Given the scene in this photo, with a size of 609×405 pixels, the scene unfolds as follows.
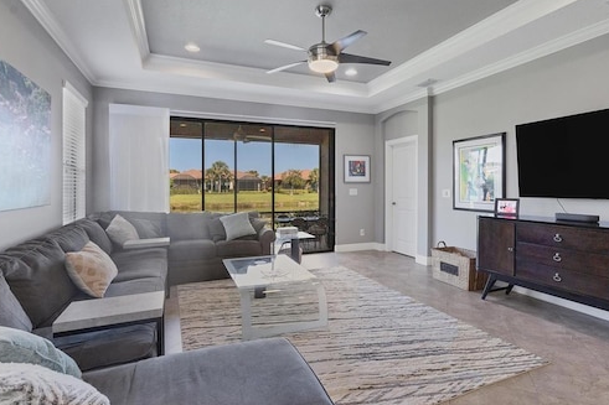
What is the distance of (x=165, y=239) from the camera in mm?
4185

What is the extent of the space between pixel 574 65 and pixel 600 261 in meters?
2.00

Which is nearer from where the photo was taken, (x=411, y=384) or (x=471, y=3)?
(x=411, y=384)

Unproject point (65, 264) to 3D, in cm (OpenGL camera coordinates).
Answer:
(-162, -42, -240)

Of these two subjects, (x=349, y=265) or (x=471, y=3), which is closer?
(x=471, y=3)

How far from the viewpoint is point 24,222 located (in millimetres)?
2693

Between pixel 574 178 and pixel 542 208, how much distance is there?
524 millimetres

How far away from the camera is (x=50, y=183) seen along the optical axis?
10.5 feet

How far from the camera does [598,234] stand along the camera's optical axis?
2.68 m

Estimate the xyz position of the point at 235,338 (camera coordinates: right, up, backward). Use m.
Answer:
(-0.57, -1.12, -2.86)

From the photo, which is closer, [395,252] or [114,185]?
[114,185]

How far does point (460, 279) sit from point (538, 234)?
1.19 metres

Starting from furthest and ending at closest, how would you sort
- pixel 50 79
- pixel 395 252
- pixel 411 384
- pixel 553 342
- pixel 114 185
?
pixel 395 252 > pixel 114 185 > pixel 50 79 > pixel 553 342 > pixel 411 384

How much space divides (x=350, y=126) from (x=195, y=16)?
3638mm

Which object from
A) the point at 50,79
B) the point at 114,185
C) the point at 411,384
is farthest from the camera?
the point at 114,185

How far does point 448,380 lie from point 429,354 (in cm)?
32

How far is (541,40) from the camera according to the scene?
3.34 m

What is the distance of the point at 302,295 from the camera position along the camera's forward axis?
3612 millimetres

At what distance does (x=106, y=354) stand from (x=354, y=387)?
1434 millimetres

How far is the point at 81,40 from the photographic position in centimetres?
354

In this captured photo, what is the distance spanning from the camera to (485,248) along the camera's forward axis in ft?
12.1

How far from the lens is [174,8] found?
131 inches

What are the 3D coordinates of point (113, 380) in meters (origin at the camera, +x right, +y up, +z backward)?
(-0.75, -0.70, -1.40)
